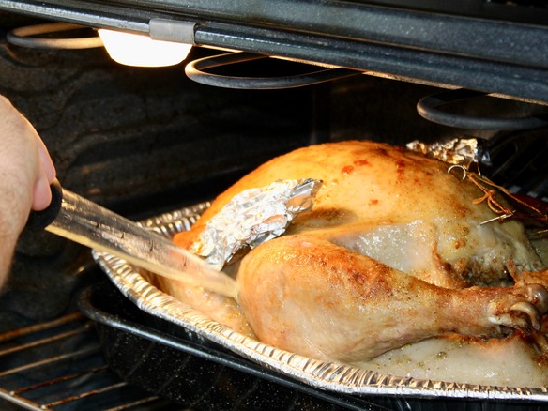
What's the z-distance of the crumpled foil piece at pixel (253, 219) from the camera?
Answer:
Its depth is about 125.4 cm.
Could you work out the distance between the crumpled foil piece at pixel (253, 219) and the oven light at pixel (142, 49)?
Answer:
That's roughly 17.3 cm.
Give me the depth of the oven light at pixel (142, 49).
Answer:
Around 123.5 cm.
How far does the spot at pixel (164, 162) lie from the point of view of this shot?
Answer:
About 147.1 cm from the camera.
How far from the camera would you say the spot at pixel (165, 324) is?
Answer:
129.2 cm, roughly.
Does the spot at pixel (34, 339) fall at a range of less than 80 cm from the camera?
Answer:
No.
